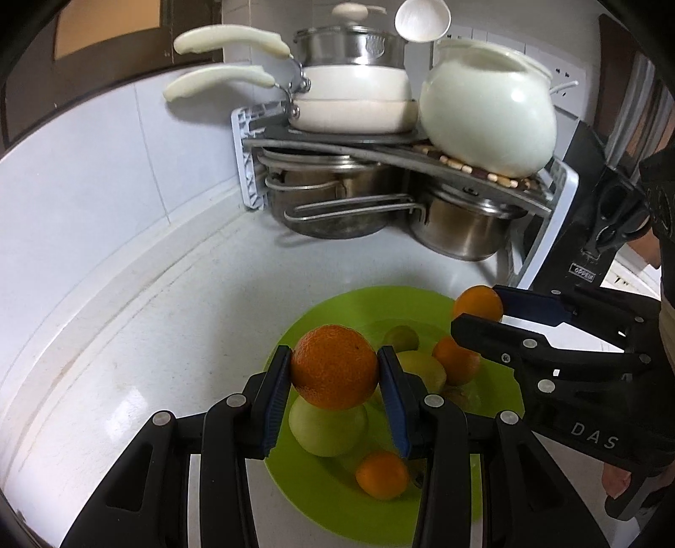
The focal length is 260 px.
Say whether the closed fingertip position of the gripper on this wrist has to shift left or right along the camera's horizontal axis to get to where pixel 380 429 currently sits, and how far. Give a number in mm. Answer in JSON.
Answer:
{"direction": "right", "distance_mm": 34}

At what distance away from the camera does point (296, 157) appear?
0.253 m

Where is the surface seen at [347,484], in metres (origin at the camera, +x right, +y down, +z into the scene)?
(0.009, 0.130, 0.133)

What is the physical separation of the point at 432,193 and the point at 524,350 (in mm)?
240

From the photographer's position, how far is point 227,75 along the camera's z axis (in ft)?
0.641

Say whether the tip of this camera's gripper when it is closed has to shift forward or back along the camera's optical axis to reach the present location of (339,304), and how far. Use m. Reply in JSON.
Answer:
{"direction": "forward", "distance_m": 0.103}

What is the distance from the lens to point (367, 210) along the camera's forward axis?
0.264 metres

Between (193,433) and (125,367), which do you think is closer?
(193,433)

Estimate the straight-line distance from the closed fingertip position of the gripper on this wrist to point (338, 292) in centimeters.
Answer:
14.4

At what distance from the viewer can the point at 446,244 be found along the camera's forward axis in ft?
0.997

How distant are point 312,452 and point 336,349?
8.4 cm

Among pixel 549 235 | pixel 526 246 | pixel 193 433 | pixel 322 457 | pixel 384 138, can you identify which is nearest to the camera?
pixel 193 433

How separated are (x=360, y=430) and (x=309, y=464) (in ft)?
0.147

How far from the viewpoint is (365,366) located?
10.4cm

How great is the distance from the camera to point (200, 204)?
0.318 meters

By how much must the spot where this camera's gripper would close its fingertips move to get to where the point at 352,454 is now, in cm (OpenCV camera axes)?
(1.3, 8.3, 2.3)

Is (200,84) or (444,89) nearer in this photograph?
(444,89)

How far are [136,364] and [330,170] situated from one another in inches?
11.29

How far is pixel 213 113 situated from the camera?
0.265 meters

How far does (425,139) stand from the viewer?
0.250 m

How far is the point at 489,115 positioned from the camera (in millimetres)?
152

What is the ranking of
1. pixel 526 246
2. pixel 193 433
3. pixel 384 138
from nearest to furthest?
pixel 193 433 < pixel 384 138 < pixel 526 246

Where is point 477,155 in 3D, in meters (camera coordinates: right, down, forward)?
(0.131, -0.118, 0.188)

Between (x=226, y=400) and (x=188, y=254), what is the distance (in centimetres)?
30.3

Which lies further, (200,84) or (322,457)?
(200,84)

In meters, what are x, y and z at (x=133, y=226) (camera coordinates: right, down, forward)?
(-0.246, -0.073, 0.240)

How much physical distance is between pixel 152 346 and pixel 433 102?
363mm
